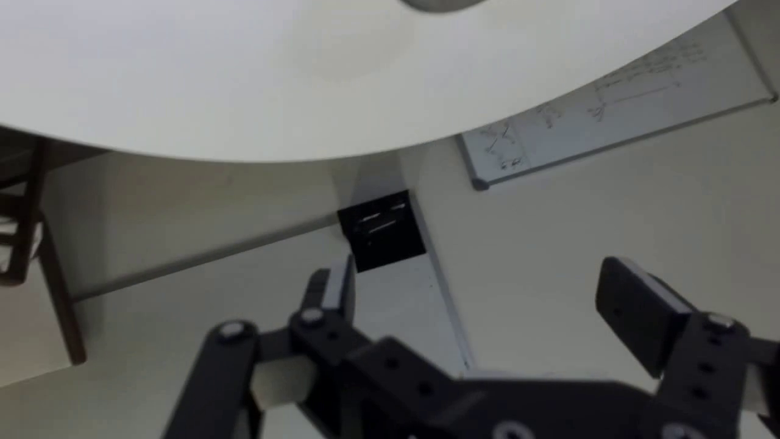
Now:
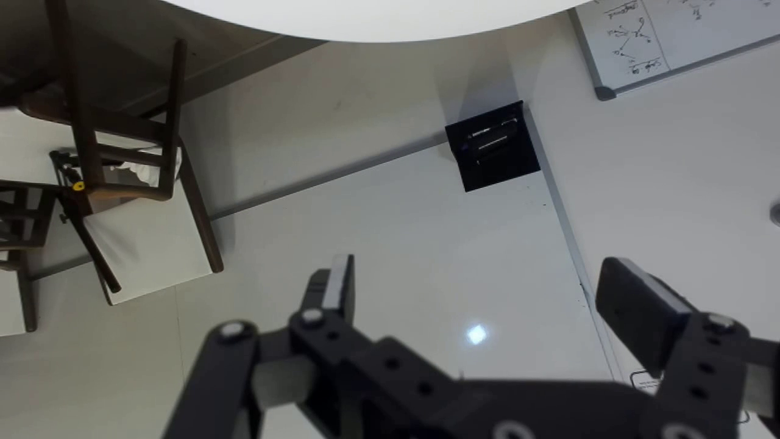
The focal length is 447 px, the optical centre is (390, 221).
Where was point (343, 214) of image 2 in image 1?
[231, 295]
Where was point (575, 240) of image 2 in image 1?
[459, 320]
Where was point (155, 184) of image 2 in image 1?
[4, 267]
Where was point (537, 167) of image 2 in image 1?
[423, 250]
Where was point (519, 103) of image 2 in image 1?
[406, 191]
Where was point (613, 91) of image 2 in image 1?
[487, 183]
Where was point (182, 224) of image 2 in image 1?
[36, 309]
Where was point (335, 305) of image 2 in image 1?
on the gripper
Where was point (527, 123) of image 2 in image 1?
[413, 209]
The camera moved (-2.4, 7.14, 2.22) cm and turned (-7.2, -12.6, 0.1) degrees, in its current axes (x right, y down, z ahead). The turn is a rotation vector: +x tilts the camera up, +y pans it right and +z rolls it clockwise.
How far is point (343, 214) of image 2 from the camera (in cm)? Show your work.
Same point in image 1: (231, 295)
Lens distortion: small
With the camera's turn undone = (231, 295) rotated by (7.2, 12.6, -0.1) degrees = (337, 236)
Shift in y = 236 - 214 = 22 px
Pixels from centre = 236 - 221 = 15 px
Depth = (focal length · move down - pixels from centre · move ahead) / shift = (447 · 7.14 - 15 · 2.22) / 22 = (3191.58 - 33.3) / 22 = 3158.28 / 22 = 143.6 cm
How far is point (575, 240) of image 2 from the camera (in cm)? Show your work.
Same point in image 1: (459, 320)
Lens distortion: small
With the camera's turn undone = (459, 320) rotated by (7.2, 12.6, -0.1) degrees = (563, 266)
Shift in y = 266 - 240 = 26 px
Pixels from centre = 266 - 221 = 45 px
Depth = (focal length · move down - pixels from centre · move ahead) / shift = (447 · 7.14 - 45 · 2.22) / 26 = (3191.58 - 99.9) / 26 = 3091.68 / 26 = 118.9 cm
